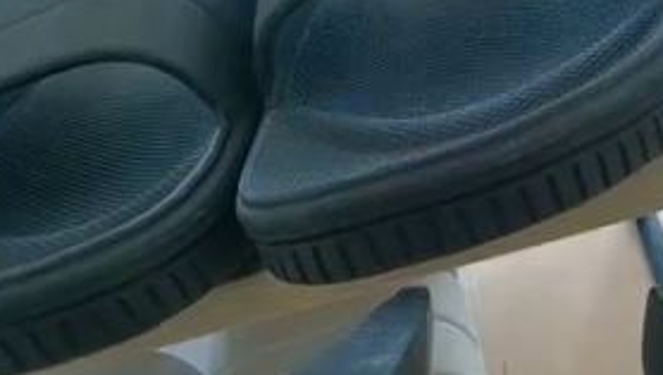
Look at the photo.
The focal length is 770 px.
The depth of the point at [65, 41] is 16.7 centimeters.
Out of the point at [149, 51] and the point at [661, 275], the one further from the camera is the point at [661, 275].
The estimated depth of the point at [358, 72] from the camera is 15.1 centimeters.
